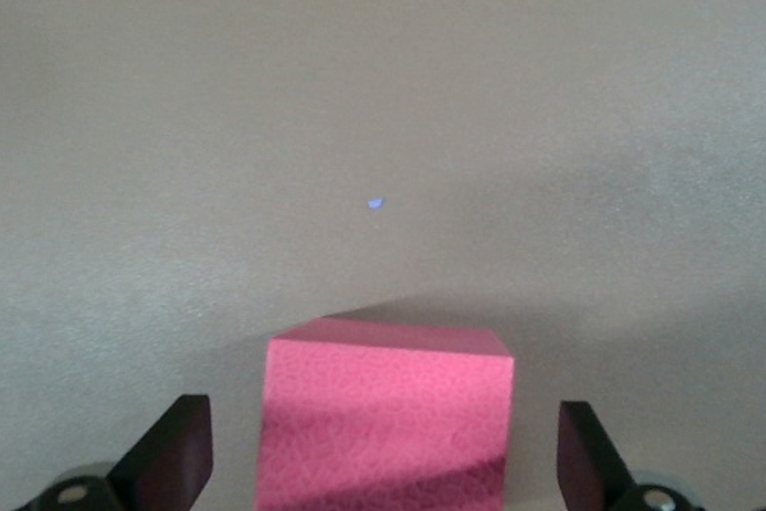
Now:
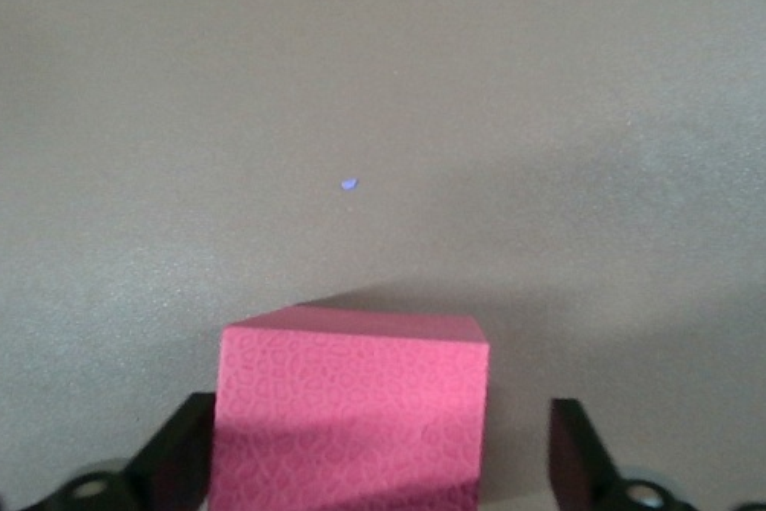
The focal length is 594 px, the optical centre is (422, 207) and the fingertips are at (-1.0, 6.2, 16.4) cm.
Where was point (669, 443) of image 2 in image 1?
[676, 449]
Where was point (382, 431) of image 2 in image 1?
[415, 437]
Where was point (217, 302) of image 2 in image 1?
[249, 313]
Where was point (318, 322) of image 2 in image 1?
[354, 335]
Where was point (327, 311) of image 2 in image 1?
[357, 324]
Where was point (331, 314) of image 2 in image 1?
[363, 327]
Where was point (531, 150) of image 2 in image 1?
[547, 172]
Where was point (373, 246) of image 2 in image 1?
[397, 262]
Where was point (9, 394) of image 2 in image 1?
[52, 398]
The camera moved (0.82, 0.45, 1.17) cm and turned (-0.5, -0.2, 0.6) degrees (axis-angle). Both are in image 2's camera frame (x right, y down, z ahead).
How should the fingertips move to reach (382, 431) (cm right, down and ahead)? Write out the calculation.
In image 1: (415, 437)
Lens distortion: small
Corrected for the turn = (415, 437) rotated by (0.5, 0.2, -0.6) degrees = (419, 431)
Shift in x = 419 - 382 = 37 px
Pixels from centre = 419 - 422 = -3 px
Depth = (focal length * move right - pixels from centre * move ahead) / shift = (594 * 0.82 - (-3) * 1.17) / 37 = (487.08 - (-3.51)) / 37 = 490.59 / 37 = 13.3 cm
Right of the camera = (x - centre x) * depth / focal length = (382 - 422) * 13.3 / 594 = -0.9 cm
Down from the camera = (y - centre y) * depth / focal length = (431 - 207) * 13.3 / 594 = 5.0 cm
From the fingertips = (right, down, depth) - fingertips = (-0.9, 5.0, 13.3) - (-1.0, 6.2, 16.4) = (0.1, -1.2, -3.1) cm
Between the fingers? maybe
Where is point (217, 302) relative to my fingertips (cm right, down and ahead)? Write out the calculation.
In image 1: (249, 313)
Lens distortion: small
Corrected for the turn = (249, 313) rotated by (0.5, 0.2, -0.6) degrees = (253, 309)
Shift in x = 253 - 217 = 36 px
Pixels from centre = 253 - 422 = -169 px
Depth = (focal length * move right - pixels from centre * move ahead) / shift = (594 * 0.82 - (-169) * 1.17) / 36 = (487.08 - (-197.73)) / 36 = 684.81 / 36 = 19.0 cm
Right of the camera = (x - centre x) * depth / focal length = (217 - 422) * 19.0 / 594 = -6.6 cm
Down from the camera = (y - centre y) * depth / focal length = (302 - 207) * 19.0 / 594 = 3.0 cm
From the fingertips = (right, down, depth) - fingertips = (-6.6, 3.0, 19.0) - (-1.0, 6.2, 16.4) = (-5.6, -3.2, 2.6) cm
Between the fingers? no
